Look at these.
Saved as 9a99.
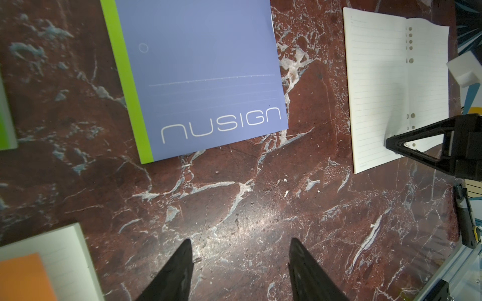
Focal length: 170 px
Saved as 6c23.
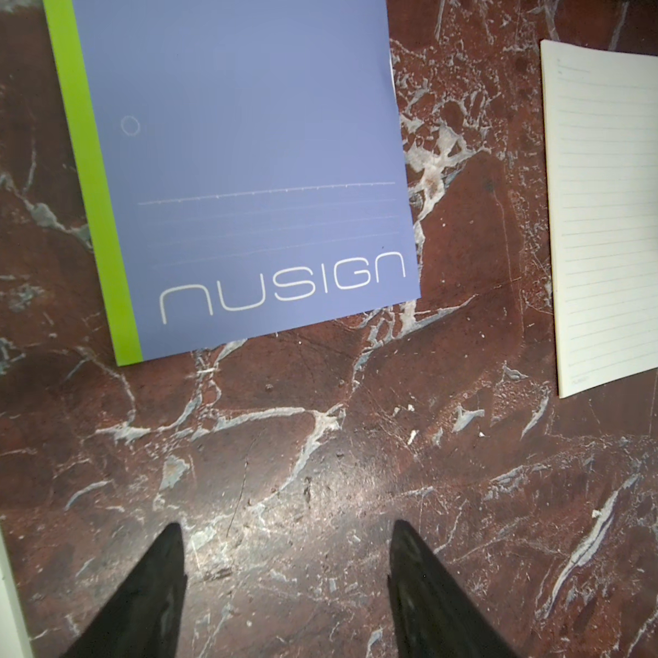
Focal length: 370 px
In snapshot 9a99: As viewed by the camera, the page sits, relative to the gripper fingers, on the right.
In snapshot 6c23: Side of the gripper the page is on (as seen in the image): right
